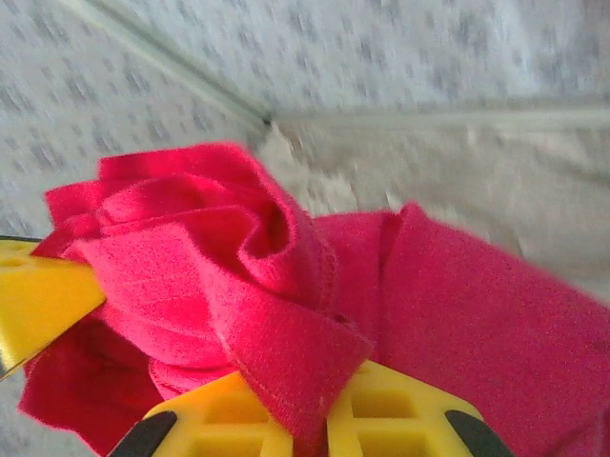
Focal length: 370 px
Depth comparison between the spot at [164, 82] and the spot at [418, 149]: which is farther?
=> The spot at [164, 82] is further.
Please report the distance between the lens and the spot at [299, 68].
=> The camera is 516 millimeters from the spot at [299, 68].
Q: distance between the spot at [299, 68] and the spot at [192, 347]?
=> roughly 484 millimeters
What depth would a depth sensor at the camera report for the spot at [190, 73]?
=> Depth: 653 millimeters.
